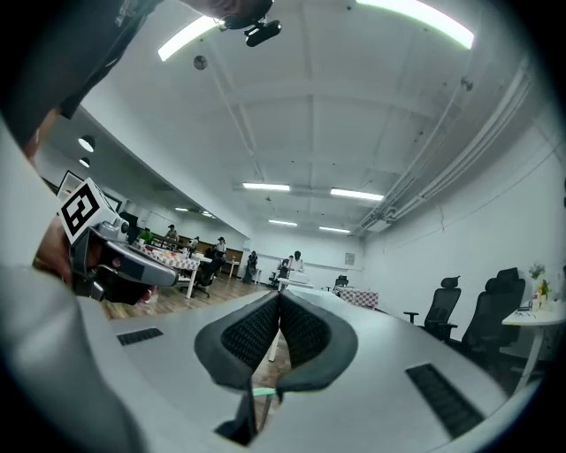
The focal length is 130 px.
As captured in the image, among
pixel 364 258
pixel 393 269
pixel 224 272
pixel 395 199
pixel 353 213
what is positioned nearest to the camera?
pixel 395 199

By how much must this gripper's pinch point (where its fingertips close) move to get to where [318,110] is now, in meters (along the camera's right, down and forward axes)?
(0.729, -2.232, 1.917)

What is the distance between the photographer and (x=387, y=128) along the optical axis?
186.6cm

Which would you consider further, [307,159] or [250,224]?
[250,224]

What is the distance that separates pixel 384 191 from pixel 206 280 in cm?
528.8

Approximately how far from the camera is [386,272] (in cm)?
362.5

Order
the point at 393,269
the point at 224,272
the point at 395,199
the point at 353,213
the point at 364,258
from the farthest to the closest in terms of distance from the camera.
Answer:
the point at 224,272
the point at 364,258
the point at 353,213
the point at 393,269
the point at 395,199

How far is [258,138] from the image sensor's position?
2890mm

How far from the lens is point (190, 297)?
2.158 metres

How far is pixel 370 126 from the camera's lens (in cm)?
197.9

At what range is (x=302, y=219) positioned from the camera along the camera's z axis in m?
6.231

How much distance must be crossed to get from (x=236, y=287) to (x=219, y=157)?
4.289 metres

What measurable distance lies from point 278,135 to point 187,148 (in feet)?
7.358

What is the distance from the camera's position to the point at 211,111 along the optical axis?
87.92 inches

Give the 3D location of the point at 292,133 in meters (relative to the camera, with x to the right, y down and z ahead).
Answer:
(0.254, -2.037, 2.622)

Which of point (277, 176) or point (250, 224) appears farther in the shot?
point (250, 224)

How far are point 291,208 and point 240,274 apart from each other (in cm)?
404.2

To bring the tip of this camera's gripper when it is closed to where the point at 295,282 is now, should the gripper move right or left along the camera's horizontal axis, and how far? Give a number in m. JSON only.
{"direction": "right", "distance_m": 0.362}

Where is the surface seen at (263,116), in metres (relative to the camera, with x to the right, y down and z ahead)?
(-0.358, -2.297, 2.359)

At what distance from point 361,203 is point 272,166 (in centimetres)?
290.7

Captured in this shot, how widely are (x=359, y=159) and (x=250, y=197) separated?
411.6 centimetres

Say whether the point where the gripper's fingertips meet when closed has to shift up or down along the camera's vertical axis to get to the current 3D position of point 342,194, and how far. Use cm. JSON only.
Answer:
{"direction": "up", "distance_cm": 75.0}

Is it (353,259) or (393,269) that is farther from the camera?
(353,259)

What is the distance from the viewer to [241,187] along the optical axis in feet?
15.428

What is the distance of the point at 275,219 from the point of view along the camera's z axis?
6.267m

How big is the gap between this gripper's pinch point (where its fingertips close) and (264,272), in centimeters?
651.6

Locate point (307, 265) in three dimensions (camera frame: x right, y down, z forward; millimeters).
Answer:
(1221, 1912, 5938)
